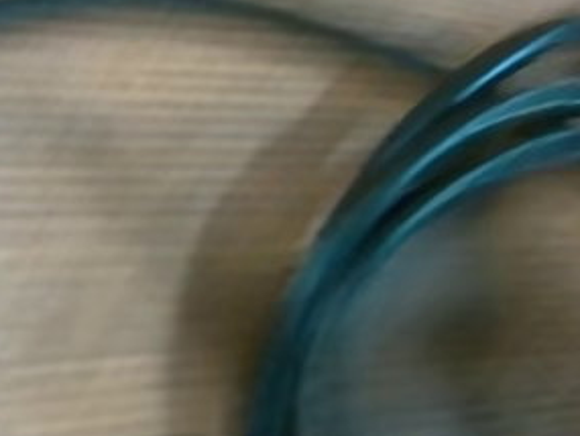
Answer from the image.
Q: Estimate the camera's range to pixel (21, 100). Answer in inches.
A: Pixel (21, 100) sits about 4 inches away.
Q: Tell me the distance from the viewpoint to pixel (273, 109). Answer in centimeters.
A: Roughly 11 centimeters from the viewpoint.
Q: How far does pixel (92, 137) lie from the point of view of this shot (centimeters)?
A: About 10 centimeters from the camera.
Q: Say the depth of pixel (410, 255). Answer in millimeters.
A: 118 millimeters or so.
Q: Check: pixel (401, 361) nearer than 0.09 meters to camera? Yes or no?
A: No.
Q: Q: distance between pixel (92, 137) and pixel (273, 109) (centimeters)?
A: 3 centimeters
